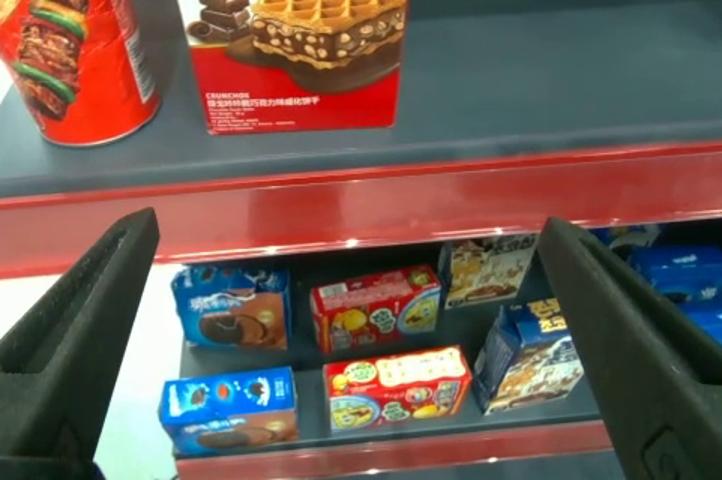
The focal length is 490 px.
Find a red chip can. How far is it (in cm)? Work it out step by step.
Pixel: (69, 57)
Edge pixels: (9, 68), (139, 32)
Size in the image = sqrt((139 - 9)^2 + (68 - 32)^2) = 135 px
True size: about 6.1 cm
Depth = focal length * true size / size in the image = 490 * 6.1 / 135 = 22.1 cm
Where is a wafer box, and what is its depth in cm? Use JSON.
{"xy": [296, 50], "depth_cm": 21.5}
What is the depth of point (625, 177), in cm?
23.7
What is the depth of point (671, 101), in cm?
25.3
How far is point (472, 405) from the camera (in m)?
0.544
